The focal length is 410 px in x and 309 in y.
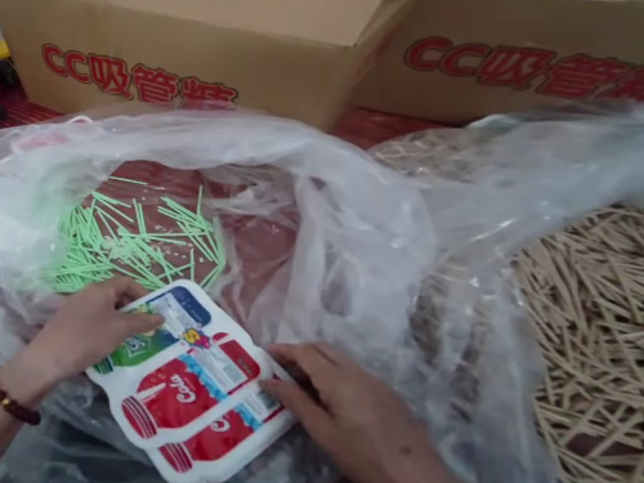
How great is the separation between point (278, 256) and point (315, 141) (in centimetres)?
18.1

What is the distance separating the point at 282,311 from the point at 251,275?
55mm

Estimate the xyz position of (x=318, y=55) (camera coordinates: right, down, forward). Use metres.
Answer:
(0.006, -0.215, 0.354)

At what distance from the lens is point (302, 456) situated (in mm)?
376

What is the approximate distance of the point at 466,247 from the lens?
1.422 feet

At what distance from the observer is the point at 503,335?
396 mm

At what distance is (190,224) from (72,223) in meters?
0.144

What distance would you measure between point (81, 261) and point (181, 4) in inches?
14.65

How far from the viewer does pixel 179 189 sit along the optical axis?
509 mm

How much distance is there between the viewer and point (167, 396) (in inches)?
13.59

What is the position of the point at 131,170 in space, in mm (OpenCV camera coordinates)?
(-243, -120, 506)

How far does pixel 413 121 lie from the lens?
2.501 feet

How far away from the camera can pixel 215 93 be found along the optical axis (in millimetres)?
414

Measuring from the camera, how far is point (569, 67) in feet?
2.042

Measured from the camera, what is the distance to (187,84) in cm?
41.0

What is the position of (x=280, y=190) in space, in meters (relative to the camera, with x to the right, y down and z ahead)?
(-0.041, -0.075, 0.483)

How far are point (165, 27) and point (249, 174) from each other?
0.228 m

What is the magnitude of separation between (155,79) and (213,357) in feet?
1.278
